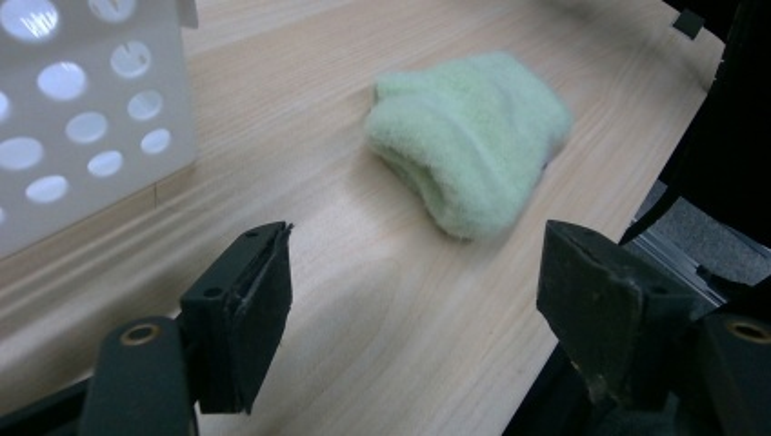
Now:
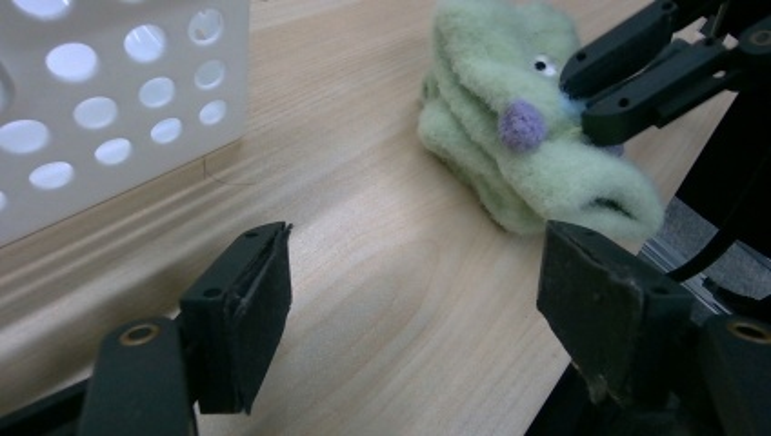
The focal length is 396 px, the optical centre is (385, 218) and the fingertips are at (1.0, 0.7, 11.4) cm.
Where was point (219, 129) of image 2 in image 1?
[166, 157]
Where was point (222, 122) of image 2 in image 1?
[169, 150]
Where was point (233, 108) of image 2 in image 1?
[179, 135]
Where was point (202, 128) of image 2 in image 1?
[147, 157]
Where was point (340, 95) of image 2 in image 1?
[300, 111]
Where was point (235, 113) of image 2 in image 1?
[182, 140]
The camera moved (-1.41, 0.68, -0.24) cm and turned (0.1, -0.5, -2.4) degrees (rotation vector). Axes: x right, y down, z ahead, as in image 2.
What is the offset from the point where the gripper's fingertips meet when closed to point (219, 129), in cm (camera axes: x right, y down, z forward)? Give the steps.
In image 1: (166, 157)
Lens distortion: small
Corrected for the turn = (166, 157) rotated by (-0.1, 0.5, 2.4) degrees = (173, 149)
Disparity in x = 173 - 219 = -46 px
Pixels from centre = 173 - 385 = -212 px
Depth = (focal length * move right - pixels from centre * move ahead) / disparity = (396 * (-1.41) - (-212) * (-0.24)) / (-46) = (-558.36 - 50.88) / (-46) = -609.24 / (-46) = 13.2 cm
Right of the camera = (x - centre x) * depth / focal length = (219 - 385) * 13.2 / 396 = -5.5 cm
Down from the camera = (y - centre y) * depth / focal length = (129 - 218) * 13.2 / 396 = -3.0 cm
From the fingertips = (right, down, depth) - fingertips = (-5.5, -3.0, 13.2) - (1.0, 0.7, 11.4) = (-6.5, -3.7, 1.8) cm
Between the fingers? no
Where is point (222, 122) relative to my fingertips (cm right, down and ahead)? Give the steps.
In image 1: (169, 150)
Lens distortion: small
Corrected for the turn = (169, 150) rotated by (-0.1, 0.5, 2.4) degrees = (177, 142)
Disparity in x = 177 - 222 = -45 px
Pixels from centre = 177 - 385 = -208 px
Depth = (focal length * move right - pixels from centre * move ahead) / disparity = (396 * (-1.41) - (-208) * (-0.24)) / (-45) = (-558.36 - 49.92) / (-45) = -608.28 / (-45) = 13.5 cm
Right of the camera = (x - centre x) * depth / focal length = (222 - 385) * 13.5 / 396 = -5.6 cm
Down from the camera = (y - centre y) * depth / focal length = (122 - 218) * 13.5 / 396 = -3.3 cm
From the fingertips = (right, down, depth) - fingertips = (-5.6, -3.3, 13.5) - (1.0, 0.7, 11.4) = (-6.6, -4.0, 2.1) cm
Between the fingers? no
